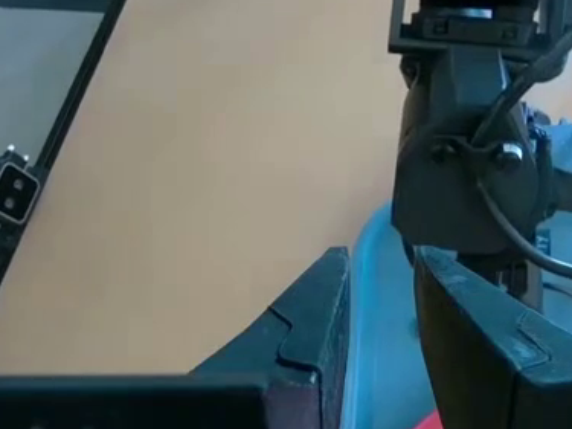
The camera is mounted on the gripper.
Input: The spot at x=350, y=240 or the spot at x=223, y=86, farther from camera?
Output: the spot at x=223, y=86
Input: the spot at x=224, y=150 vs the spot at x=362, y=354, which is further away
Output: the spot at x=224, y=150
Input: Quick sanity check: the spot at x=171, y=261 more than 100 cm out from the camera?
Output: no
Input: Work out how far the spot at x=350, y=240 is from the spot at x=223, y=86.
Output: 21.7 cm
